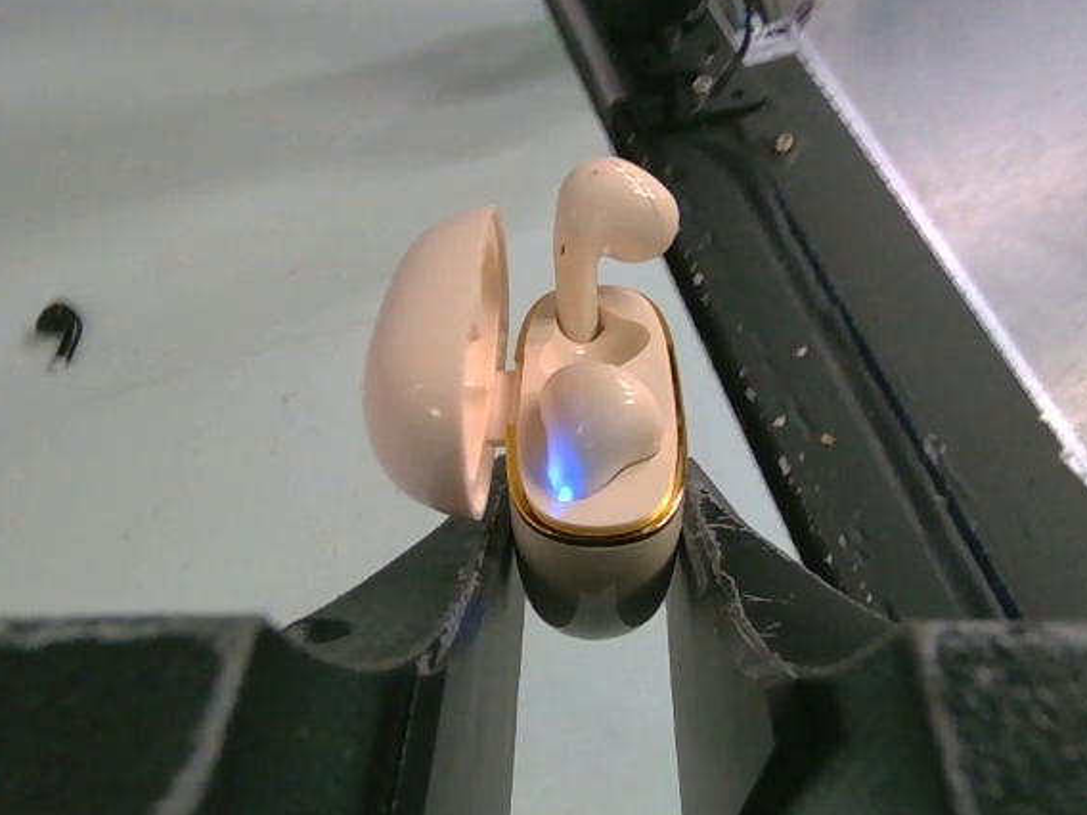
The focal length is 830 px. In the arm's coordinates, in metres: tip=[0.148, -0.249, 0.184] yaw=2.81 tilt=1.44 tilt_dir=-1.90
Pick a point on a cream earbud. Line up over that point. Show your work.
Cream earbud: at (615, 203)
Spot straight below the gripper: (603, 481)
Gap right in the picture ≈ 0.002 m
Gap up in the picture ≈ 0.020 m
Picture right, in the arm's axes = (cos(yaw), sin(yaw)) = (cos(2.81), sin(2.81)) = (-0.946, 0.326)
Picture up, in the arm's axes = (-sin(yaw), cos(yaw)) = (-0.326, -0.946)
Move = gap right × picture right + gap up × picture up = 0.002 × (-0.946, 0.326) + 0.020 × (-0.326, -0.946) = (-0.008, -0.018) m
Goal = tip + move = (0.148, -0.249) + (-0.008, -0.018) = (0.140, -0.267) m
Length of the move = √((-0.008)² + (-0.018)²) = 0.01970 m
Lined up to begin with (within 0.02 m)? 0.01970 < 0.02, so yes
